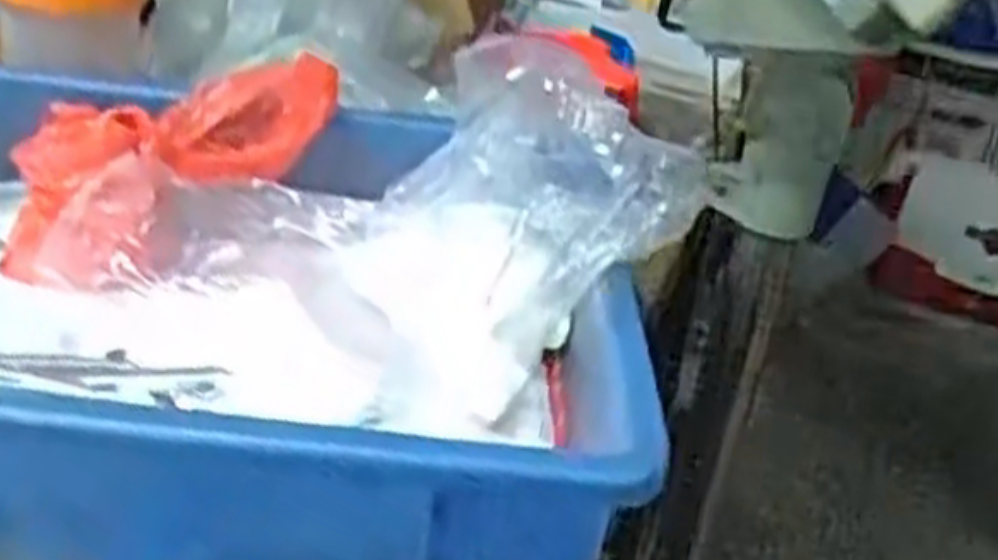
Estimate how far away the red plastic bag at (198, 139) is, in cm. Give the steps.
Edge pixels: (13, 162), (338, 96)
Actual span ≈ 14.8 cm
Span in the image = √((338 − 13)² + (162 − 96)²) = 332 px
Focal length ≈ 1310 px
Distance from the camera = focal length × actual span ÷ span in the image = 1310 × 14.8 ÷ 332 = 58.4 cm
